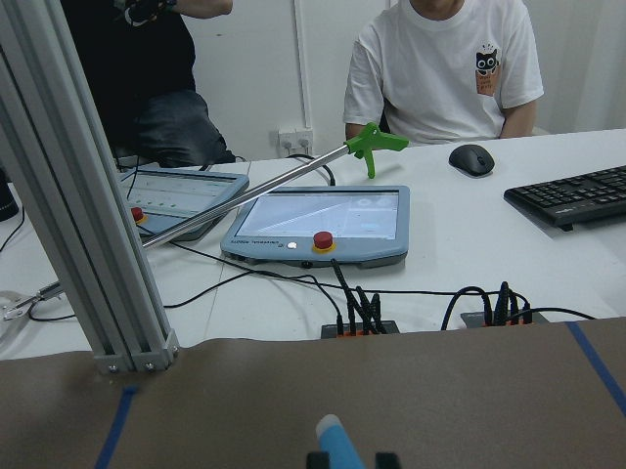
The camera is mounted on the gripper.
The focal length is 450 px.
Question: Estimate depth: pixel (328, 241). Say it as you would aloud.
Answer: sixty-seven centimetres

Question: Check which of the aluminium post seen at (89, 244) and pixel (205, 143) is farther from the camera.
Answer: pixel (205, 143)

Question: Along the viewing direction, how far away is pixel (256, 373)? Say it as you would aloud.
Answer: forty centimetres

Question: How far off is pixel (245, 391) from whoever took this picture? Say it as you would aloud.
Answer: thirty-nine centimetres

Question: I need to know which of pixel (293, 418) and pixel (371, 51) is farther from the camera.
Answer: pixel (371, 51)

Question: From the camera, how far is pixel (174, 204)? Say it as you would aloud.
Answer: eighty-six centimetres

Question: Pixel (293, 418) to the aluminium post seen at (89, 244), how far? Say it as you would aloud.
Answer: twenty-one centimetres

